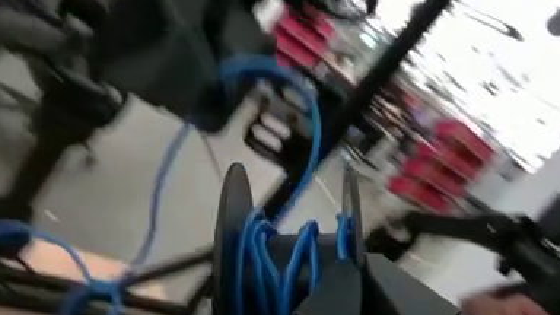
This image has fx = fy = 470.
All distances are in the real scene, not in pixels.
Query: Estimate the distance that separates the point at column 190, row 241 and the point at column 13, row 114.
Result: The direct distance between the point at column 190, row 241 and the point at column 13, row 114 works out to 1.15 m.
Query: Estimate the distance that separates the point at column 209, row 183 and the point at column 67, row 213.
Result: The direct distance between the point at column 209, row 183 and the point at column 67, row 213 works out to 1.31 m.
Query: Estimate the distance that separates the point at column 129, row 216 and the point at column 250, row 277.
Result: The direct distance between the point at column 129, row 216 and the point at column 250, row 277 works out to 2.57 m.
